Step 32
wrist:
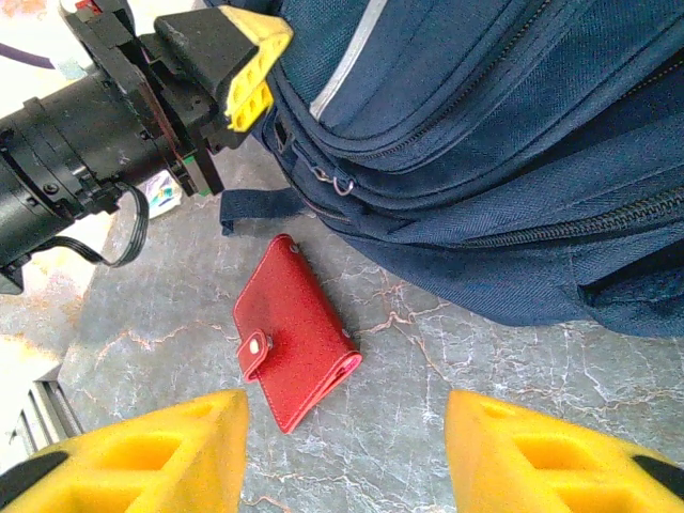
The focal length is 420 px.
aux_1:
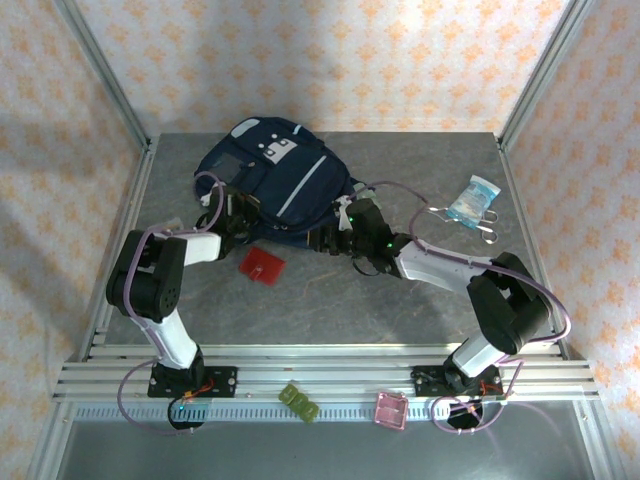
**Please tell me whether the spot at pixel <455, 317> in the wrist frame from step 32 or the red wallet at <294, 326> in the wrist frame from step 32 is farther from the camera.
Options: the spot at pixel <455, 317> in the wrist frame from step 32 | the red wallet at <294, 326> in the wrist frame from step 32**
the red wallet at <294, 326> in the wrist frame from step 32

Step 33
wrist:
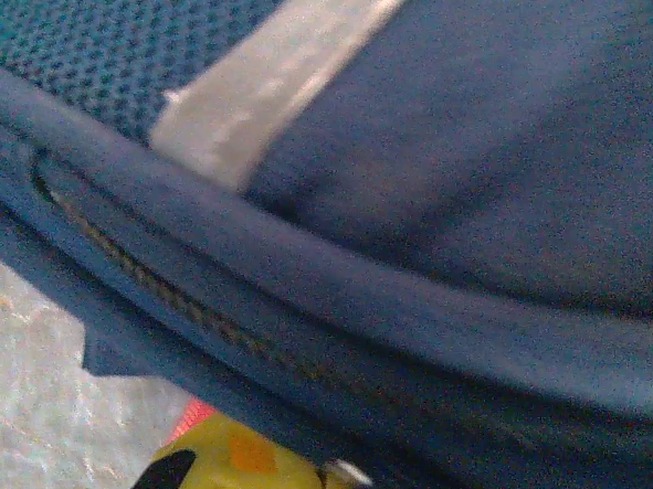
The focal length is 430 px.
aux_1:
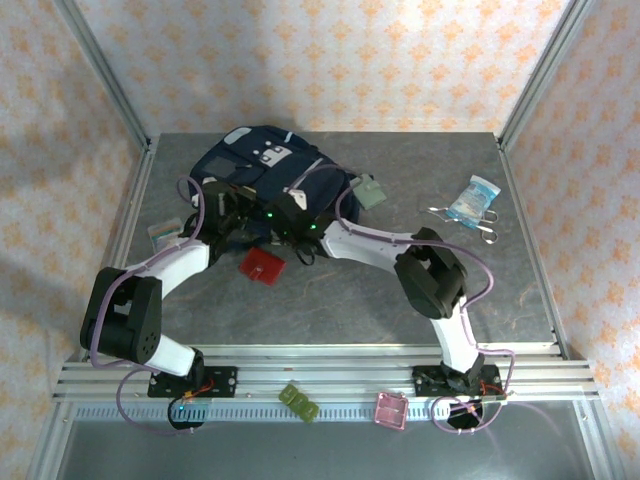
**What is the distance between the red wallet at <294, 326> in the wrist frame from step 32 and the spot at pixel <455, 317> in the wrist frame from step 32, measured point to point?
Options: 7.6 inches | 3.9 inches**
3.9 inches

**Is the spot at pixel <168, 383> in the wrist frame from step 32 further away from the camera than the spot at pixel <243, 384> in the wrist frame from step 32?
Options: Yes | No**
Yes

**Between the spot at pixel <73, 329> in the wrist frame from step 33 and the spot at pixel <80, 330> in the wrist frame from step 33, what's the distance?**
0.2 inches

